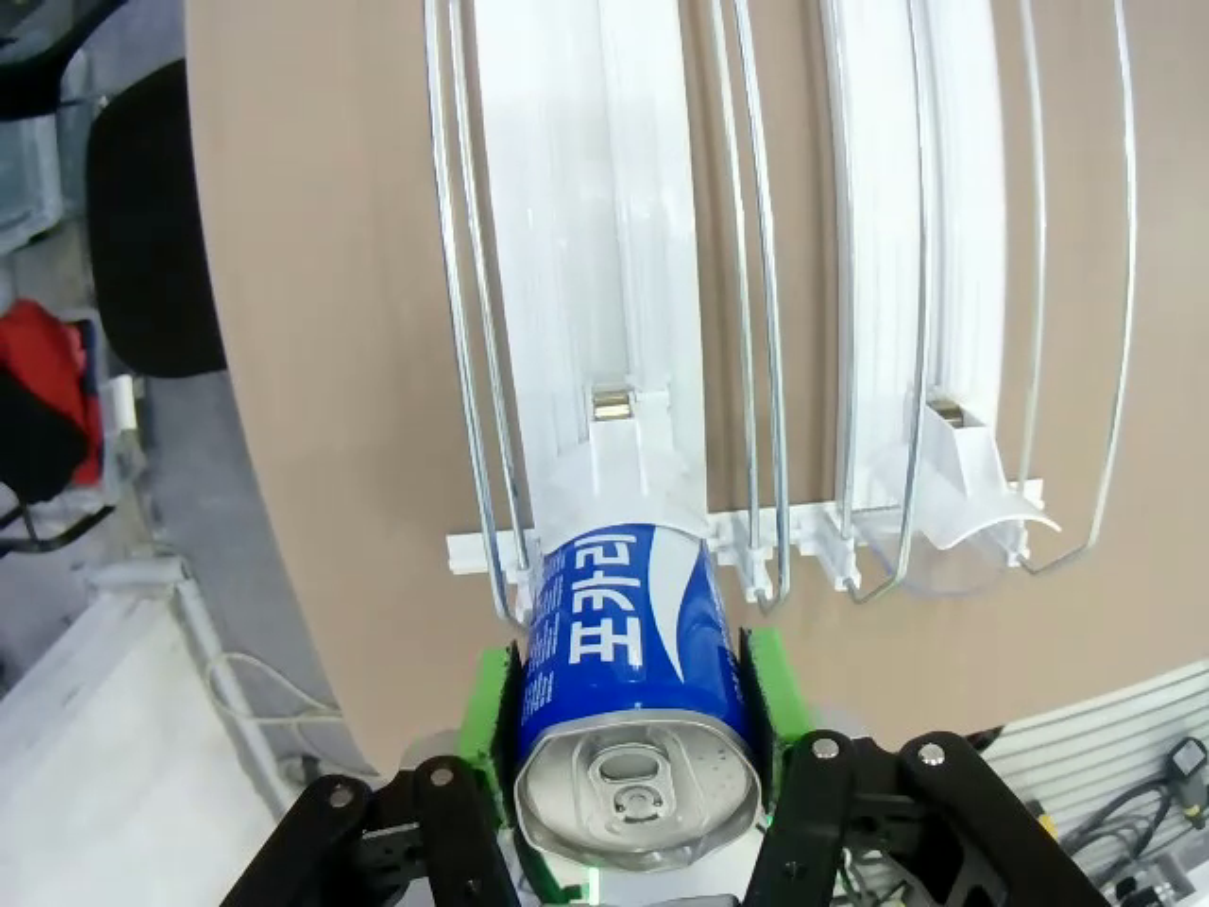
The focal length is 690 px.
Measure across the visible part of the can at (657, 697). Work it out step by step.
Physical span ≈ 4.0 cm
Opposite edges: (522, 697), (741, 697)
Span in the image = 741 - 522 = 219 px
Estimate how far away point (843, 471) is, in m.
0.244
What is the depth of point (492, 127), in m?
0.201
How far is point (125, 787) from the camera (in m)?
1.046
